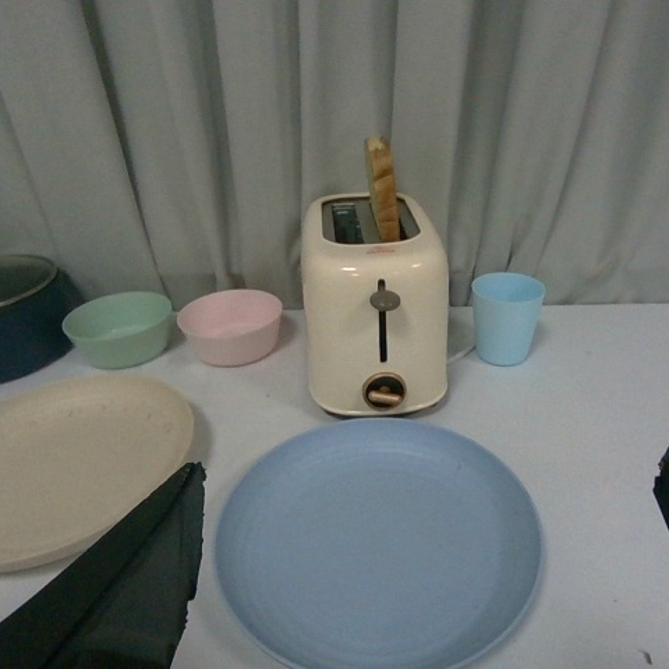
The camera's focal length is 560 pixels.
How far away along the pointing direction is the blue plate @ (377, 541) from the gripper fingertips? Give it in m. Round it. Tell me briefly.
Still 0.19 m.

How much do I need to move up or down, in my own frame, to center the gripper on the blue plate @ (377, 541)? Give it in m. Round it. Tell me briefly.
0.25 m down relative to the gripper axis.

